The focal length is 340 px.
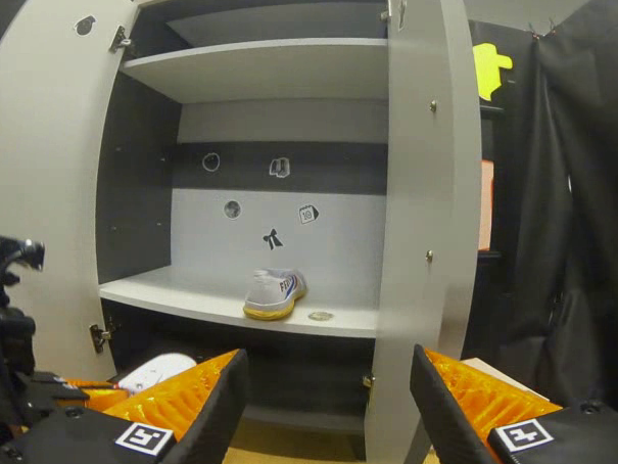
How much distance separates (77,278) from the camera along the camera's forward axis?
0.419 m

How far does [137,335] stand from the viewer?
56.9 centimetres

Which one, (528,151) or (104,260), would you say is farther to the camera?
(528,151)

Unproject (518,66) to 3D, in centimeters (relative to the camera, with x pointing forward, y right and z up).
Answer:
(83.3, 73.2, 65.5)

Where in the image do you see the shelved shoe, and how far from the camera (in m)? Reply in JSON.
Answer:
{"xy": [274, 292], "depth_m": 0.428}

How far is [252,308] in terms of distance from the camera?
428 mm

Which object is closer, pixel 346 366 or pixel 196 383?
pixel 196 383

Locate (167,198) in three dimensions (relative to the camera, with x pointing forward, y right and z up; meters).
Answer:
(0.689, -0.324, 0.082)

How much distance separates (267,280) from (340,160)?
353 millimetres

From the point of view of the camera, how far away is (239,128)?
67.8cm

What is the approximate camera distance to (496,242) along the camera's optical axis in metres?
0.900

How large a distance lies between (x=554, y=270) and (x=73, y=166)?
1245 millimetres

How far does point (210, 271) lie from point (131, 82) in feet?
1.596

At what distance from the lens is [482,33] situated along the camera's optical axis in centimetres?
84.4

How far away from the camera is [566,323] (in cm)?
76.0

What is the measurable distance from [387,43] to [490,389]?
0.461 meters

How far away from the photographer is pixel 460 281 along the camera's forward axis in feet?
0.475

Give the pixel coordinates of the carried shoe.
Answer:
(158, 371)
